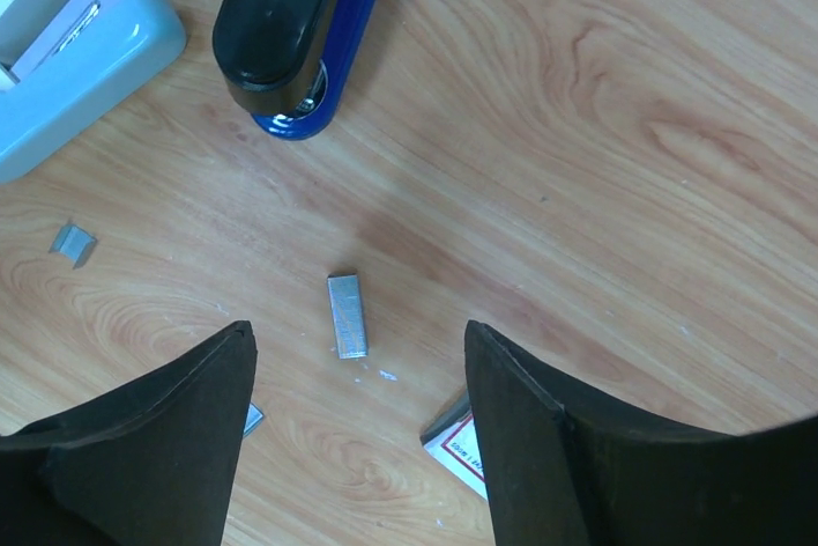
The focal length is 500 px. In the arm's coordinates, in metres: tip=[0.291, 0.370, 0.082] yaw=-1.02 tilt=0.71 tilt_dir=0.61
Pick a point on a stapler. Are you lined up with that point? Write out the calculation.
Stapler: at (45, 60)
Going straight down, the gripper lands at: (354, 293)
Gap right in the image ≈ -0.112 m
Gap up in the image ≈ 0.091 m
Image right, in the arm's axes = (cos(yaw), sin(yaw)) = (cos(-1.02), sin(-1.02)) = (0.523, -0.852)
Image up, in the arm's axes = (-sin(yaw), cos(yaw)) = (0.852, 0.523)
Move = gap right × image right + gap up × image up = -0.112 × (0.523, -0.852) + 0.091 × (0.852, 0.523) = (0.019, 0.143) m
New position = tip + move = (0.291, 0.370) + (0.019, 0.143) = (0.310, 0.513) m
Length of the move = √(0.019² + 0.143²) = 0.144 m
Lined up (within 0.02 m)? 0.144 ≥ 0.02, so no
